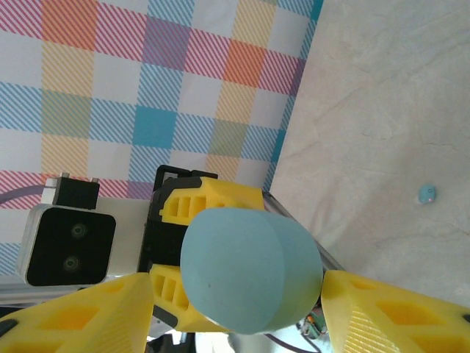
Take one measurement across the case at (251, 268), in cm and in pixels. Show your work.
Real span ~ 3.7 cm
Edge pixels: (246, 334), (256, 210)
Span in the image = sqrt((256 - 246)**2 + (334 - 210)**2) = 124 px
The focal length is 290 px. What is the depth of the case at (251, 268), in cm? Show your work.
Depth = focal length * real span / span in the image = 290 * 3.7 / 124 = 8.7 cm
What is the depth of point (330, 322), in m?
0.087
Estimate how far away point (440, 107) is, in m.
0.349
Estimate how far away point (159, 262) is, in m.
0.181
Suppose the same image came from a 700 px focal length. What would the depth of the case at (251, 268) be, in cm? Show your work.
Depth = focal length * real span / span in the image = 700 * 3.7 / 124 = 20.9 cm
